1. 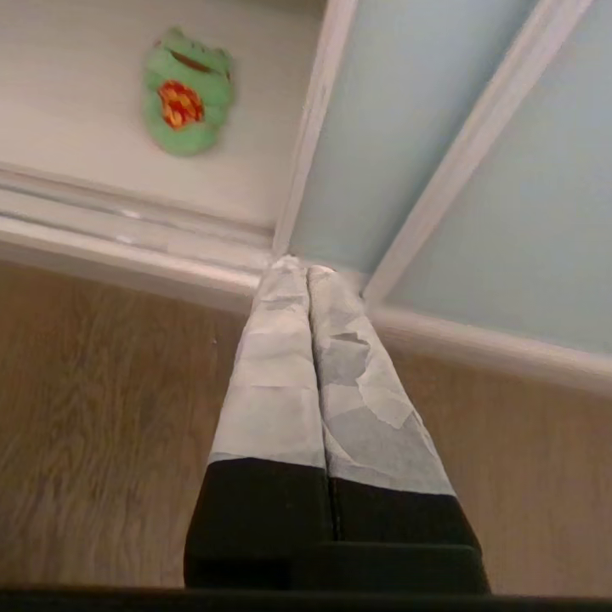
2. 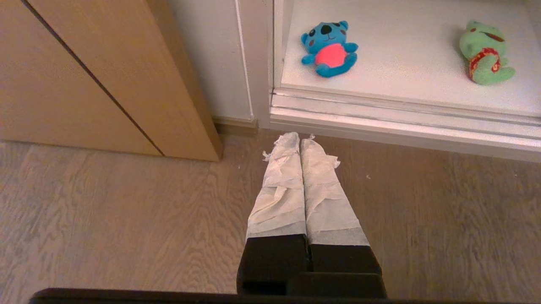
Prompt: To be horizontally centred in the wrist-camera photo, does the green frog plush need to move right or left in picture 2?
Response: Left

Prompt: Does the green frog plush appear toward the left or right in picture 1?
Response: Left

